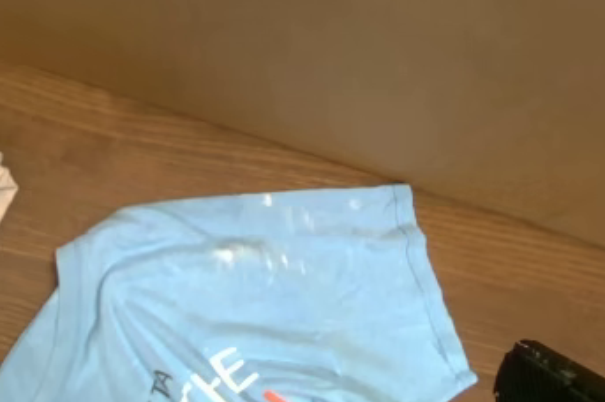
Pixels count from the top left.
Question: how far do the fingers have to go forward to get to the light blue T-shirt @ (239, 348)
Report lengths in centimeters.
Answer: Approximately 26.6 cm.

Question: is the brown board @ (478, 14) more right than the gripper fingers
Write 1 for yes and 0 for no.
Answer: 1

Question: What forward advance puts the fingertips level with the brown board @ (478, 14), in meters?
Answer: That'd be 0.282 m.

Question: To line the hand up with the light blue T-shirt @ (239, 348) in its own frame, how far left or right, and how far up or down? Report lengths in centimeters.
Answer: The gripper should go 0.6 cm right and 25.7 cm down.

